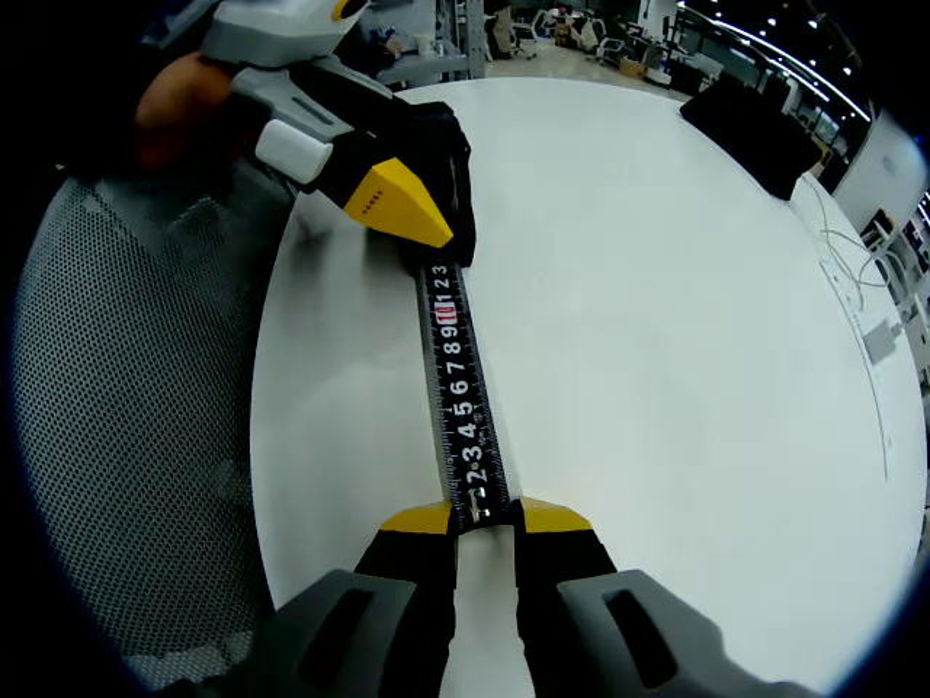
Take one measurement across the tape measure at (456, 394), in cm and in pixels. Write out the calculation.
Physical span ~ 2.4 cm
Endpoints: (431, 400), (486, 389)
Span in the image = sqrt((486 - 431)**2 + (400 - 389)**2) = 56 px
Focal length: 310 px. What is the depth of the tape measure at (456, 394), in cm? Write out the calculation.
Distance = focal length * physical span / span in the image = 310 * 2.4 / 56 = 13.3 cm
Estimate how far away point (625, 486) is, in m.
0.124
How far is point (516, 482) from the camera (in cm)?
12.9
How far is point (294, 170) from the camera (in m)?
0.096
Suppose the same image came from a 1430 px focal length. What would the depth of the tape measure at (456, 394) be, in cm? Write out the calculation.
Distance = focal length * physical span / span in the image = 1430 * 2.4 / 56 = 61.3 cm
